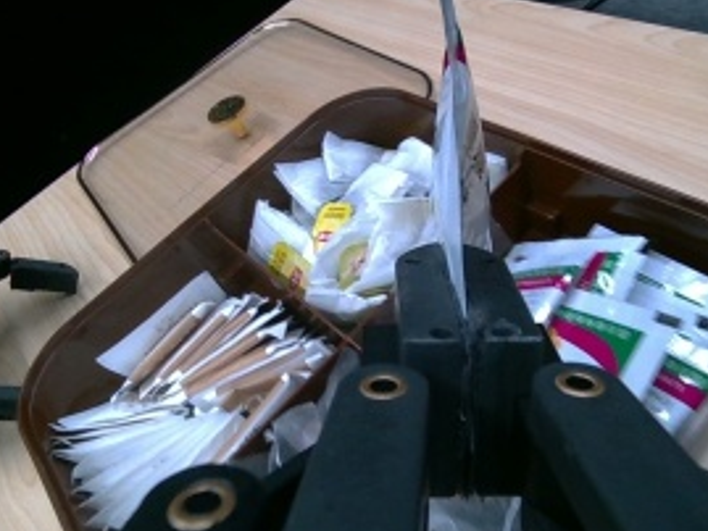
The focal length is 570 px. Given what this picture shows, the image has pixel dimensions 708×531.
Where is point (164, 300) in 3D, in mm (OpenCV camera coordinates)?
(-101, 19, 317)

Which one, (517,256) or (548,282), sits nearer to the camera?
(548,282)

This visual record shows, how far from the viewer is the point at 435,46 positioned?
1.485ft

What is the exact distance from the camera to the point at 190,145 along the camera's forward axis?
18.96 inches

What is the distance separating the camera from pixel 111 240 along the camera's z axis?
443 mm

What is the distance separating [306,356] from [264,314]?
0.054 metres

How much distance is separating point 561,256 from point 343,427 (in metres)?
0.212

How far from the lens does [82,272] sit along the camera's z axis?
433 mm

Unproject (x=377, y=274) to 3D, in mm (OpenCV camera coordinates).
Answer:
(11, 4, 266)

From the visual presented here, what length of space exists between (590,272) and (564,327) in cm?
2.8

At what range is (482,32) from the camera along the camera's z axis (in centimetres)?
44.1

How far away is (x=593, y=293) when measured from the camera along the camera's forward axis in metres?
0.226

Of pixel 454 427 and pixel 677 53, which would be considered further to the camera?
pixel 677 53

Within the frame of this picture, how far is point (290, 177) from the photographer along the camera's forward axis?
0.329 m

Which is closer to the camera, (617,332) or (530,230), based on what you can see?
(617,332)

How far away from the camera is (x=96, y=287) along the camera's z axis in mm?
416

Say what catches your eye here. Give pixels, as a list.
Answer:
- sachet (454,143)

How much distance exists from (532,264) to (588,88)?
0.569 ft
